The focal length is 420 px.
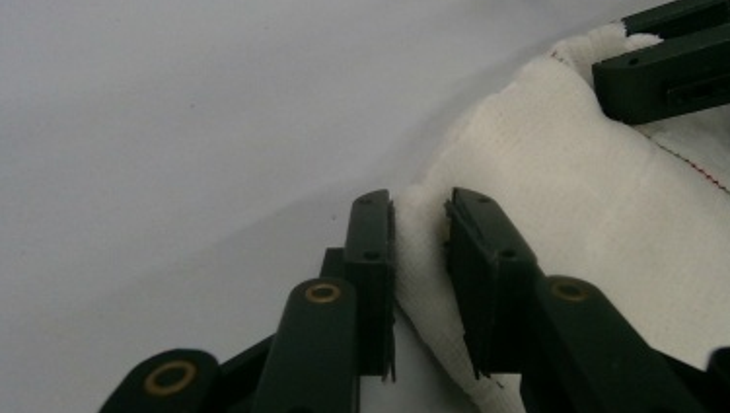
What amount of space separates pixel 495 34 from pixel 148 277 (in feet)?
0.482

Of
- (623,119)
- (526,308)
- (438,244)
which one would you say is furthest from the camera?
(623,119)

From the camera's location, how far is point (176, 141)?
12.1cm

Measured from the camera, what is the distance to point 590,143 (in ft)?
0.371

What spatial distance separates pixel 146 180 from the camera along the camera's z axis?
0.375ft

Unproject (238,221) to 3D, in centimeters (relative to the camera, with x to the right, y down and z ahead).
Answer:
(-3.4, 0.4, 11.4)

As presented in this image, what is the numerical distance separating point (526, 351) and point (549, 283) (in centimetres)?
1.3

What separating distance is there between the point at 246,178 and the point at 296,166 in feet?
0.048

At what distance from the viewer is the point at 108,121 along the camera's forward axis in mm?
120

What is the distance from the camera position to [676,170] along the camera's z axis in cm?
11.5

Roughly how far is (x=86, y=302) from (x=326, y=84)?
0.090m

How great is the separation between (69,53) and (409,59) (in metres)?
0.107

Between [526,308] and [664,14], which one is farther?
[664,14]

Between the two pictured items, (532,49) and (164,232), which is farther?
(532,49)

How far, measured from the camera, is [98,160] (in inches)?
4.50

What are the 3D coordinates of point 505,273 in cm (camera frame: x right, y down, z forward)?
(2.3, 1.1, 7.0)

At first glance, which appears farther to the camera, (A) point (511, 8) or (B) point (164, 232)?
(A) point (511, 8)

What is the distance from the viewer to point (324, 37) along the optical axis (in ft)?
0.482

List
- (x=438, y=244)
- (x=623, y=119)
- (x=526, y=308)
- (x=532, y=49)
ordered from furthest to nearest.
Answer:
1. (x=532, y=49)
2. (x=623, y=119)
3. (x=438, y=244)
4. (x=526, y=308)

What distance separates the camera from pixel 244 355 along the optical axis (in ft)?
0.219

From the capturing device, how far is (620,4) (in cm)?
18.7

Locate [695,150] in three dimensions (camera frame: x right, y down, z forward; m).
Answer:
(0.112, -0.019, 0.138)
